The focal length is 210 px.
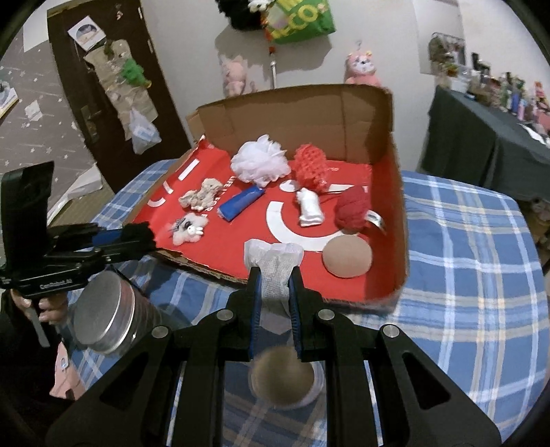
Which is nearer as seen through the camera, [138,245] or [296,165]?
[138,245]

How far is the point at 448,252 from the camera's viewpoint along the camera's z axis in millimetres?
185

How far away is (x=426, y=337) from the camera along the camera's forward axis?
135 mm

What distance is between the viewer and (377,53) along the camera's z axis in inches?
29.05

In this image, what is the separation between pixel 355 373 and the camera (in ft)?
0.155

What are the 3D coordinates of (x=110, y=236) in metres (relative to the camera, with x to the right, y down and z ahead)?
(-0.164, 0.018, 0.167)

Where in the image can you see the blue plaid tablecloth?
(474,275)

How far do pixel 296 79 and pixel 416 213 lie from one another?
1.128m

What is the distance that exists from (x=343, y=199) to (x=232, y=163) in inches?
7.44

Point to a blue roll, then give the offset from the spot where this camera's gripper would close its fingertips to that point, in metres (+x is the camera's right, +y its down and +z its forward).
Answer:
[241,203], offset (-0.047, -0.059, 0.175)

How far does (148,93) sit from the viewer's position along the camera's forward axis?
1172 mm

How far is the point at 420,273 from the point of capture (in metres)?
0.181

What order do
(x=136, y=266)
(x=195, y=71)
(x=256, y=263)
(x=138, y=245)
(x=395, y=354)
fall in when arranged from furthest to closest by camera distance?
(x=195, y=71)
(x=136, y=266)
(x=138, y=245)
(x=256, y=263)
(x=395, y=354)

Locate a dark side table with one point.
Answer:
(487, 138)

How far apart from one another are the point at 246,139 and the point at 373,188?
0.823 ft

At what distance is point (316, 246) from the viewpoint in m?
0.240

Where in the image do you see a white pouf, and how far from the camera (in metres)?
(260,161), 0.307 metres

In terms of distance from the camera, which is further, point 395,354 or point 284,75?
point 284,75

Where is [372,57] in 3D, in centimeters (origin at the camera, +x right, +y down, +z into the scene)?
(51.3, -83.7, 76.8)

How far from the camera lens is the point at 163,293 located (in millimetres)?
236

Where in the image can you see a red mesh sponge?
(309, 165)

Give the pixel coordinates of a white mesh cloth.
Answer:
(275,265)

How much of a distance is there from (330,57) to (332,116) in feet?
3.042
